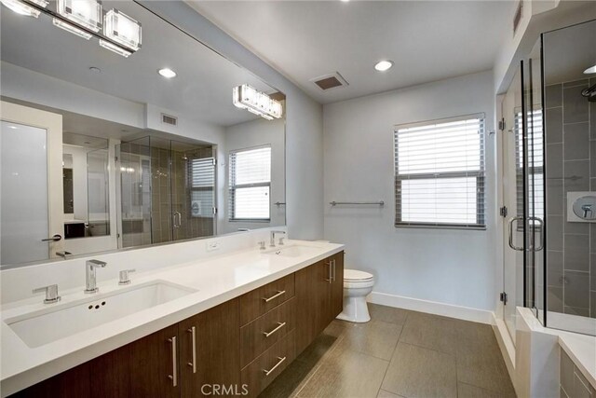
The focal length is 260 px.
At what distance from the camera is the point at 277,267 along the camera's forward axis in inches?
64.1

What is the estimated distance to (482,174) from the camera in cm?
260

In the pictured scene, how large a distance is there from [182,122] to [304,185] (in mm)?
1543

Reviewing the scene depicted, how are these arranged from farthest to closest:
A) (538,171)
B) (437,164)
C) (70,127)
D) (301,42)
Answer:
(437,164), (301,42), (538,171), (70,127)

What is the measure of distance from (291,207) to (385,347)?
1541 millimetres

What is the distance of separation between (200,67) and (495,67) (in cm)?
261

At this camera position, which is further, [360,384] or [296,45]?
[296,45]

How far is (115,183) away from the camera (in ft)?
4.53

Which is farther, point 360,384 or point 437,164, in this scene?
point 437,164

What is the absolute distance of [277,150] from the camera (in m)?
2.61

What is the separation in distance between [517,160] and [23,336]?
3.03 m

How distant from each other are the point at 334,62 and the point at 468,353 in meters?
2.76

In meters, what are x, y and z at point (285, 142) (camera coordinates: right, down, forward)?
(-0.13, -0.59, 2.68)

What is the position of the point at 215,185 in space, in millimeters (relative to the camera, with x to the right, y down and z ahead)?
(-649, -103, 2039)

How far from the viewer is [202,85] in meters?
1.95

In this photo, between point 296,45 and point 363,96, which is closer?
point 296,45

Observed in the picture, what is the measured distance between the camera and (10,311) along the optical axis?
958mm

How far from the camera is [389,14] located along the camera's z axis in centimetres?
180

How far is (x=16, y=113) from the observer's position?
1.08 meters

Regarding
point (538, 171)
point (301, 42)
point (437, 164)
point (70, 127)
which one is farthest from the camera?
point (437, 164)

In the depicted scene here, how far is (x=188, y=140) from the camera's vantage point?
184 centimetres

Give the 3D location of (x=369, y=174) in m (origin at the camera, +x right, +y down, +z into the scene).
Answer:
(0.87, -0.30, 3.16)

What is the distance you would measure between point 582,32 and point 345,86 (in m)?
1.82
